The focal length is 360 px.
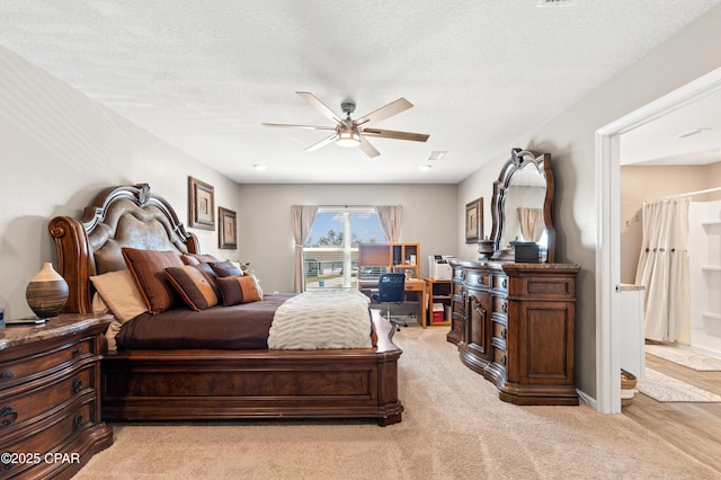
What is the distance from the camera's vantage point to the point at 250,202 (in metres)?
6.35

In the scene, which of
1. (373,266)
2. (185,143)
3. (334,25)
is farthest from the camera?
(373,266)

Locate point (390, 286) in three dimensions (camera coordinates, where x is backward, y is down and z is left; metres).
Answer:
(-5.32, 0.69, -0.44)

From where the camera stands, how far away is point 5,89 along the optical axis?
2.14m

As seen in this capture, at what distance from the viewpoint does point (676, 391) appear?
3.04m

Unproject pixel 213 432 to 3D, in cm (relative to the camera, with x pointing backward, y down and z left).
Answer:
(-237, 126, 96)

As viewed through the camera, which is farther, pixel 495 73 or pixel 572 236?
pixel 572 236

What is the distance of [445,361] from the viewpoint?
12.7ft

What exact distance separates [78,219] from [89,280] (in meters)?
0.52

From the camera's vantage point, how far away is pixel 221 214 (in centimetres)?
539

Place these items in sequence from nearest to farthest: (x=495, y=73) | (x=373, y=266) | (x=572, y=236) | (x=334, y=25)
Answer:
(x=334, y=25)
(x=495, y=73)
(x=572, y=236)
(x=373, y=266)

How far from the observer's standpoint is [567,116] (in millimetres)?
3084

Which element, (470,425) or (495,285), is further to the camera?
(495,285)

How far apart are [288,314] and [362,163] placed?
2875 millimetres

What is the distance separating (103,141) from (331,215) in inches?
154

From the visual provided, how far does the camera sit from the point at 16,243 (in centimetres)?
223

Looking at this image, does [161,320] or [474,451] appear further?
[161,320]

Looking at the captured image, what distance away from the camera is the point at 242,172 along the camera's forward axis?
17.9 feet

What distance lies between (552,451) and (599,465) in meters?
0.23

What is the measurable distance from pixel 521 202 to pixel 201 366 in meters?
3.27

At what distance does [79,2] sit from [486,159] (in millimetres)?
4300

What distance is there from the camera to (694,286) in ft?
15.2

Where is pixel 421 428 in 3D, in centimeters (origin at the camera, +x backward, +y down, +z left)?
(-239, 124, -40)
